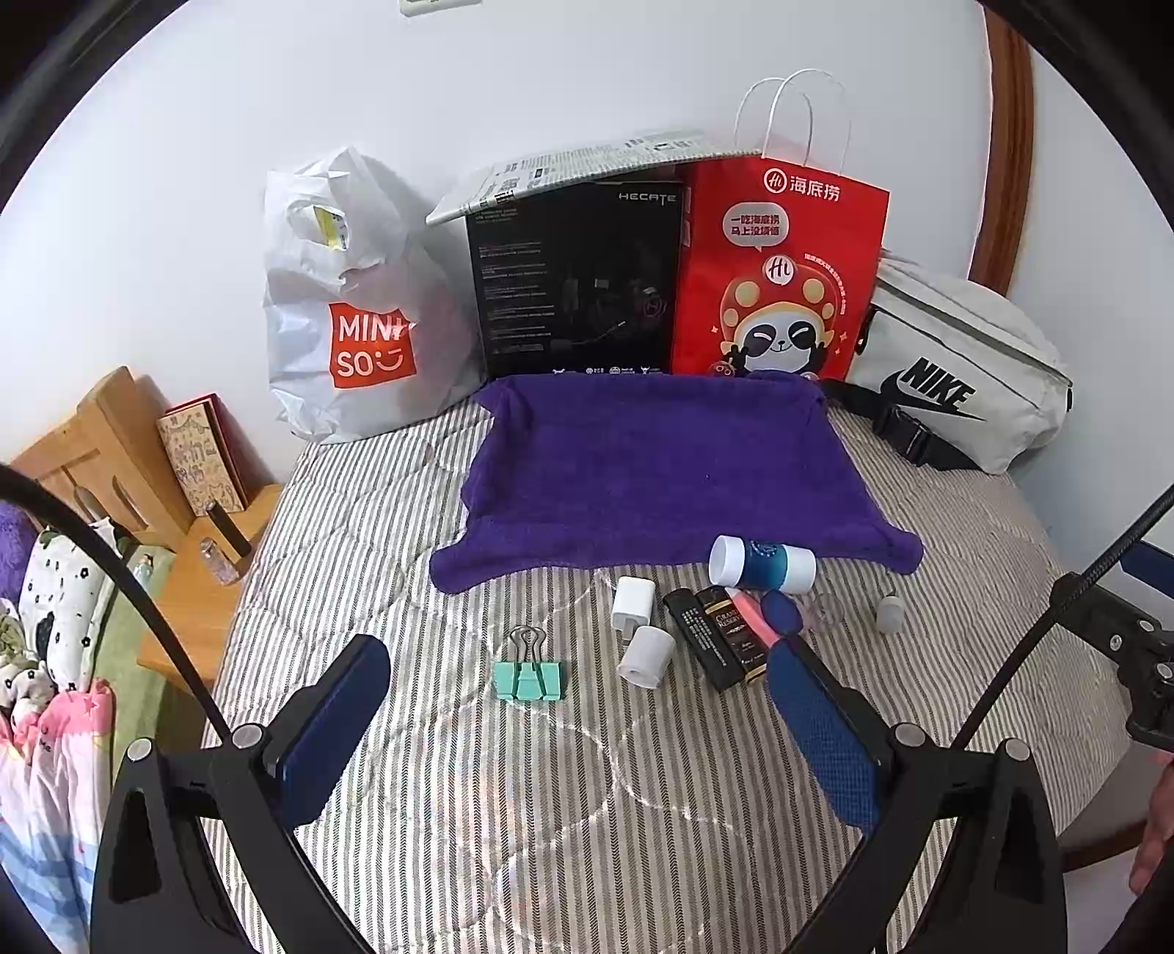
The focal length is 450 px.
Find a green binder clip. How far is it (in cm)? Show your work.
Pixel: (523, 680)
Edges: (494, 663), (560, 663)
Apparent size = 560 − 494 = 66 px
Actual size ≈ 4.2 cm
Depth = focal length × actual size ÷ apparent size = 450 × 4.2 ÷ 66 = 28.6 cm
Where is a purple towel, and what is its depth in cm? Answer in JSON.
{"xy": [588, 472], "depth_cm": 40.4}
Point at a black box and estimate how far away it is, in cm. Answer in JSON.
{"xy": [577, 266], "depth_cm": 40.0}
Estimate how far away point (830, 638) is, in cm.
28.9
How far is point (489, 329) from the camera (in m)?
0.45
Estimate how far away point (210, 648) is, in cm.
45.5
